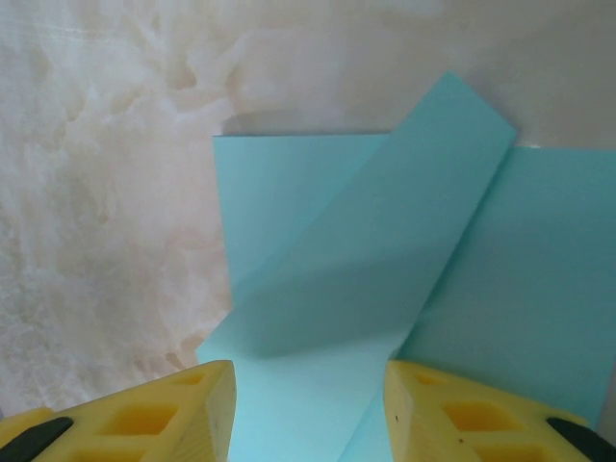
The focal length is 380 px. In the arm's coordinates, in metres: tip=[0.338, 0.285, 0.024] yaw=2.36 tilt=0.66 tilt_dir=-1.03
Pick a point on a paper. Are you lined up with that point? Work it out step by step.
Paper: at (309, 337)
Where the gripper would land, going straight down: (336, 355)
Error right in the image ≈ -0.008 m
Error up in the image ≈ 0.003 m
Image right, in the arm's axes = (cos(yaw), sin(yaw)) = (cos(2.36), sin(2.36)) = (-0.710, 0.704)
Image up, in the arm's axes = (-sin(yaw), cos(yaw)) = (-0.704, -0.710)
Move = error right × image right + error up × image up = -0.008 × (-0.710, 0.704) + 0.003 × (-0.704, -0.710) = (0.004, -0.008) m
Target = tip + move = (0.338, 0.285) + (0.004, -0.008) = (0.342, 0.277) m
Length of the move = √(0.004² + (-0.008)²) = 0.009 m
Lined up (within 0.02 m)? 0.009 < 0.02, so yes
